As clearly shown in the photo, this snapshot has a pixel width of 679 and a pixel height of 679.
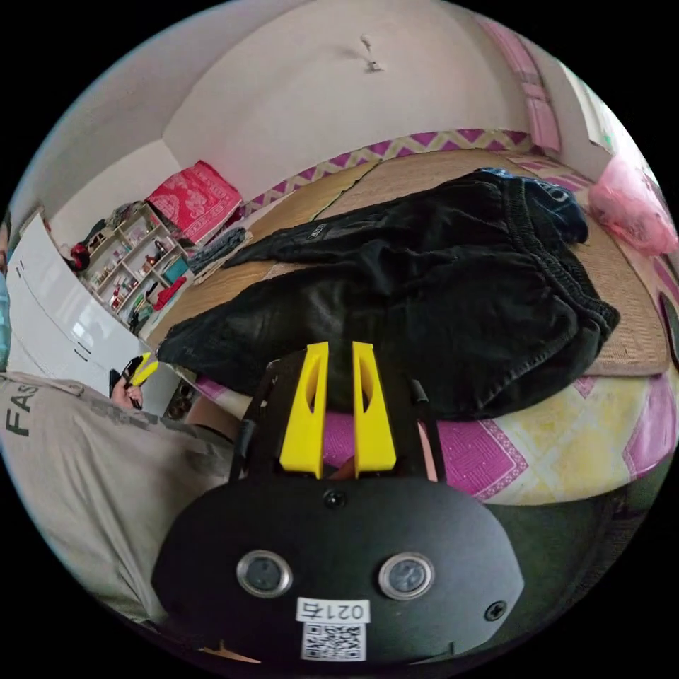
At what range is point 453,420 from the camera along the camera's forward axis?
0.713ft

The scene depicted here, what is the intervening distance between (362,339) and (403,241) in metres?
0.309

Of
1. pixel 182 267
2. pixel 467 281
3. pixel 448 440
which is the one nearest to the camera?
pixel 448 440

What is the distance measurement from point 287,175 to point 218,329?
2.745 m

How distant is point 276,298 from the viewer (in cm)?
51.1

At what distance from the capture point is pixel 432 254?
344 mm

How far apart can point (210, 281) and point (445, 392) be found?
4.081ft

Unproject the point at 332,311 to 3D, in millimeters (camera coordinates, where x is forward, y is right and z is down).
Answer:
(383, -19, -67)

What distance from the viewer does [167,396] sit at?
2496 mm

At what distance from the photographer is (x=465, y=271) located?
0.305m

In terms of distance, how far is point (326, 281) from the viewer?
0.422m

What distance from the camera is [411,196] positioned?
22.19 inches

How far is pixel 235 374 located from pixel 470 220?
674 mm

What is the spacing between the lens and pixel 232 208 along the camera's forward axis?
2491mm

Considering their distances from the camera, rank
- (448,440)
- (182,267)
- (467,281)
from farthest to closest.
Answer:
1. (182,267)
2. (467,281)
3. (448,440)

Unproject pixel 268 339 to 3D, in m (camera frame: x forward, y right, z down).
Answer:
(0.443, -0.169, -0.017)

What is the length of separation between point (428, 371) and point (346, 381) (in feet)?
0.384

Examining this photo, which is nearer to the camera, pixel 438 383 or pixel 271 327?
pixel 438 383

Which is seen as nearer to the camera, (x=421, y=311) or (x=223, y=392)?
(x=421, y=311)

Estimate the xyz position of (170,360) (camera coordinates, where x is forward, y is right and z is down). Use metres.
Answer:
(0.595, -0.645, 0.052)

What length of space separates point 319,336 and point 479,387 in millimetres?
265

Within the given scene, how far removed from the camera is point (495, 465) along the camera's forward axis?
17.1 centimetres

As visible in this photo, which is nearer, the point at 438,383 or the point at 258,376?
the point at 438,383
